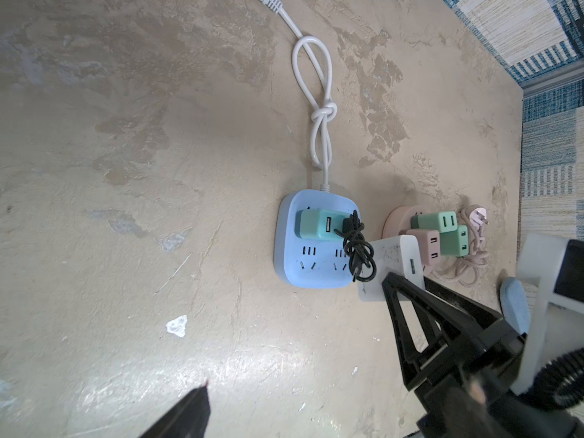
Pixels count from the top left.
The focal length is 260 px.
- Estimate how much forward motion is left before the fingertips draw level with the blue power strip at pixel x=310, y=263.
- The blue power strip at pixel x=310, y=263 is 0.168 m ahead.
- Measure how far the teal plug at pixel x=320, y=222 is from the gripper's fingertips.
- 0.169 m away.
- Where's the blue power strip at pixel x=310, y=263 relative to the claw, left or right?
- Should be left.
